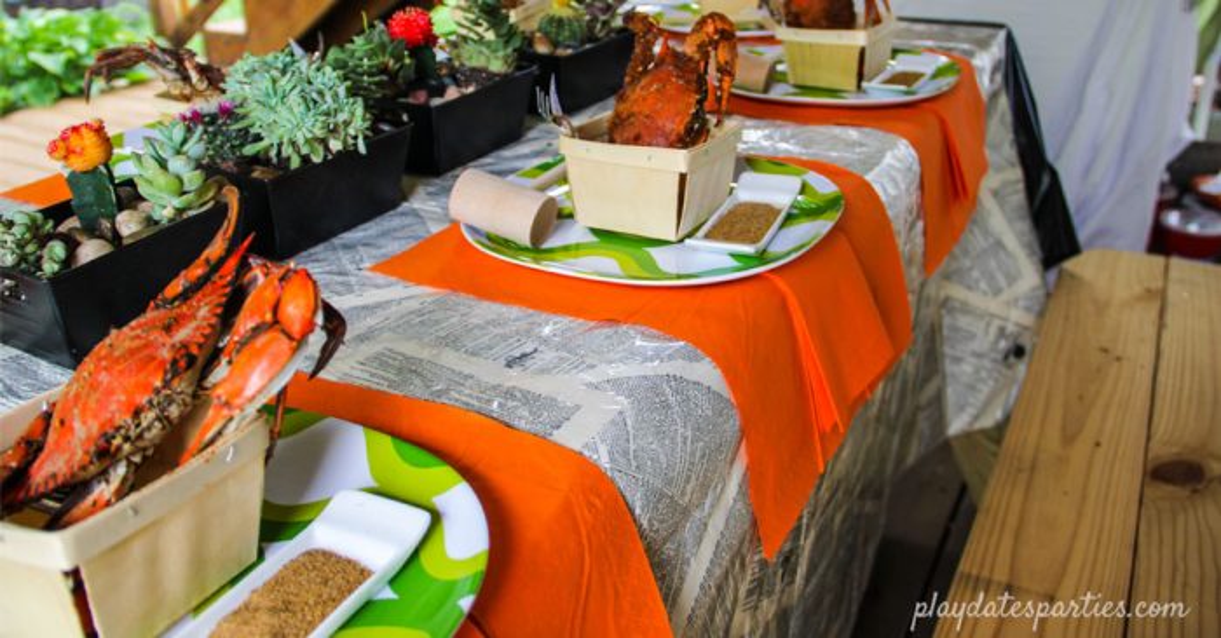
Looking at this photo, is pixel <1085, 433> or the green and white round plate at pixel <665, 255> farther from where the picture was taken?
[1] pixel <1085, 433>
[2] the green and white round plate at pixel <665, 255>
[1]
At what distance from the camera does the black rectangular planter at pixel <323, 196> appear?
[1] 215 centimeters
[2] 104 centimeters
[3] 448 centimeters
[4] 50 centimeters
[2]
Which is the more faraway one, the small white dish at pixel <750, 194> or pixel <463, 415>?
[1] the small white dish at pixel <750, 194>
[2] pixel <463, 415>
[1]
